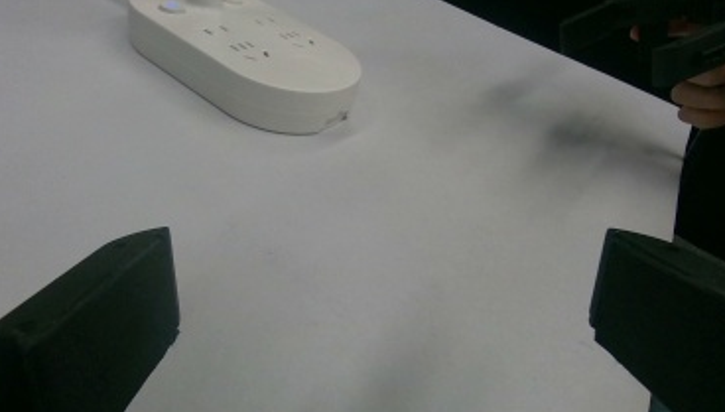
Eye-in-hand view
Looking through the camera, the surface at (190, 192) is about 20.5cm away.
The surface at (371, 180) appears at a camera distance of 25.1cm.
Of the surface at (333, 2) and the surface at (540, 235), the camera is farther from the surface at (333, 2).
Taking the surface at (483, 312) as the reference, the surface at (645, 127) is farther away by 23.3cm.
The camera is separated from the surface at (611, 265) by 8.3cm.
